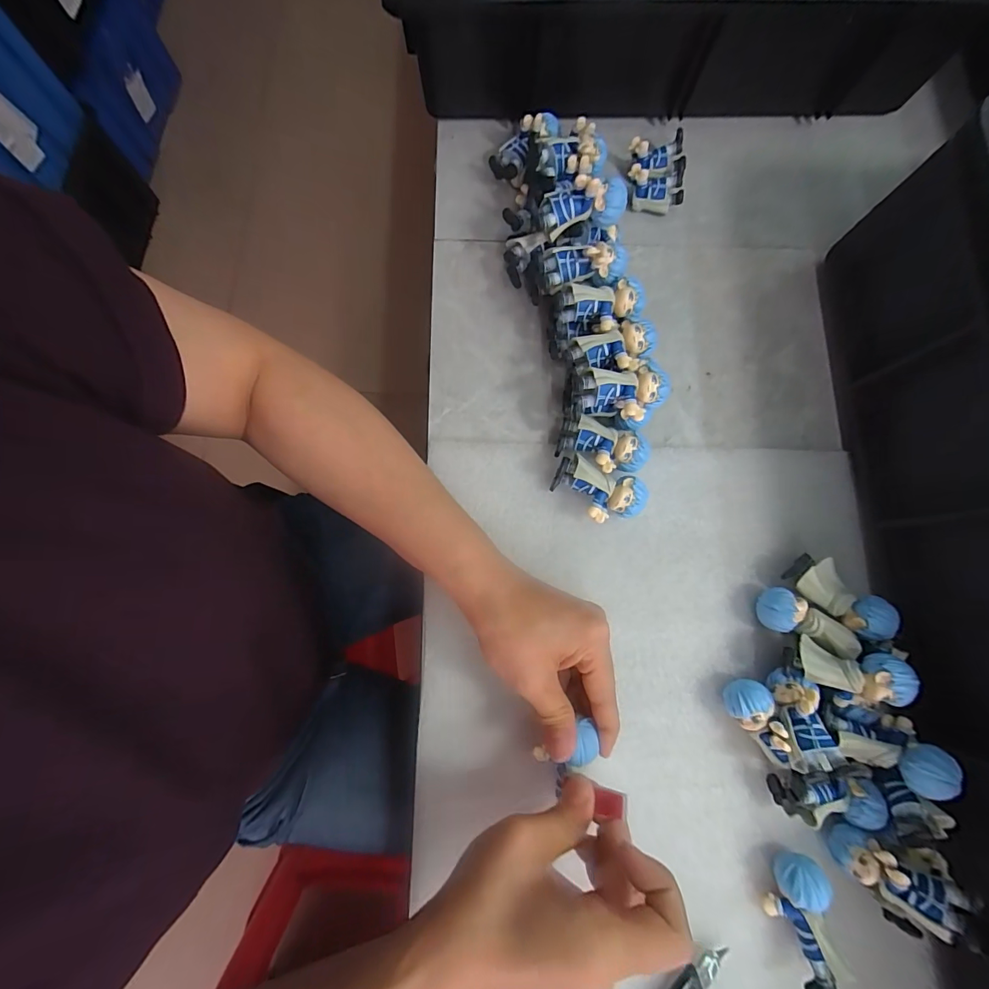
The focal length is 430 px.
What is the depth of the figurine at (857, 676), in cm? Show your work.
Edge pixels: (798, 661), (919, 688)
True span ~ 7.3 cm
Span in pixels = sqrt((919 - 798)**2 + (688 - 661)**2) = 124 px
Depth = focal length * true span / span in pixels = 430 * 7.3 / 124 = 25.3 cm
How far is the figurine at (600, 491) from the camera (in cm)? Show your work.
Edge pixels: (555, 473), (643, 509)
True span ~ 6.5 cm
Span in pixels = sqrt((643 - 555)**2 + (509 - 473)**2) = 95 px
Depth = focal length * true span / span in pixels = 430 * 6.5 / 95 = 29.4 cm
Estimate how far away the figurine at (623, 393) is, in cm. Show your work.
Edge pixels: (565, 391), (669, 391)
True span ~ 6.6 cm
Span in pixels = 669 - 565 = 104 px
Depth = focal length * true span / span in pixels = 430 * 6.6 / 104 = 27.3 cm
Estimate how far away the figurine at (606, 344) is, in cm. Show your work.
Edge pixels: (570, 364), (655, 333)
True span ~ 6.0 cm
Span in pixels = sqrt((655 - 570)**2 + (364 - 333)**2) = 90 px
Depth = focal length * true span / span in pixels = 430 * 6.0 / 90 = 28.7 cm
